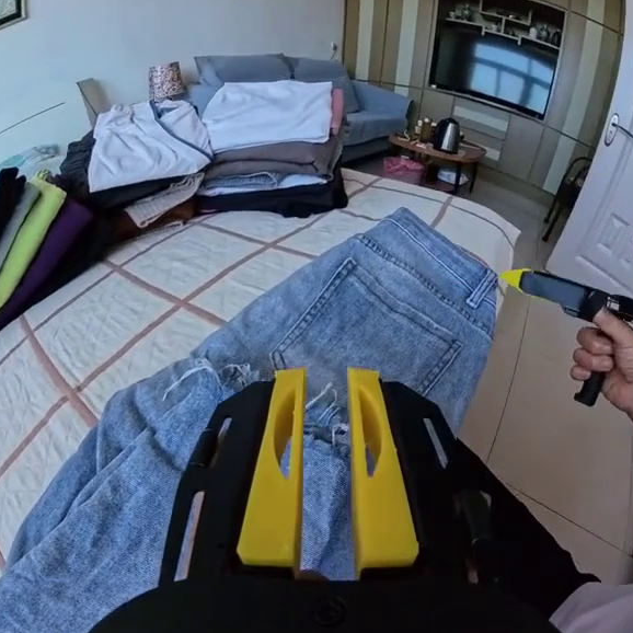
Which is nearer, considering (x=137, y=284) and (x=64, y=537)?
(x=64, y=537)

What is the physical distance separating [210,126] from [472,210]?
79.9cm

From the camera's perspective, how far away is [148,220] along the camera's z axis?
28.72 inches

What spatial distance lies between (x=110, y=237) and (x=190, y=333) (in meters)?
0.441

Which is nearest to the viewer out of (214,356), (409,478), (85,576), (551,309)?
(409,478)

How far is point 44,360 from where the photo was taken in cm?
44.0

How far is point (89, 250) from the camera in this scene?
25.37 inches

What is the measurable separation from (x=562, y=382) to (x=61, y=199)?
227.3 cm

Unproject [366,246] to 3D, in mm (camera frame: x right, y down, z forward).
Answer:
(83, -118, 515)

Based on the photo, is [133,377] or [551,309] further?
[551,309]

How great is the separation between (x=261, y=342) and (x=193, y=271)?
0.319 m

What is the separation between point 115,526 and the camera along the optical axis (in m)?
0.227

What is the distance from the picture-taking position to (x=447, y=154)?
2.606 m

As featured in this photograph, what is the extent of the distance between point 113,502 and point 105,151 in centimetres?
82.8

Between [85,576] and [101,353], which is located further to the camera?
[101,353]

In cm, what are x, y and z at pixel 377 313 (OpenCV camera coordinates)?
(9.2, -0.6, 46.5)

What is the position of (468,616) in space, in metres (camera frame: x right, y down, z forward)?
(0.029, 0.052, 0.034)

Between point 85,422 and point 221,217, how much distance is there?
0.644 metres

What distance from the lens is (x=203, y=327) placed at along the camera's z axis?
496 millimetres

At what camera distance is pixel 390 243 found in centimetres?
52.7

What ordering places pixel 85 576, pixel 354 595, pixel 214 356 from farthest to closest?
pixel 214 356 → pixel 85 576 → pixel 354 595

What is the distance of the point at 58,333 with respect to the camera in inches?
19.43

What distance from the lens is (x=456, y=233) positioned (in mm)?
758
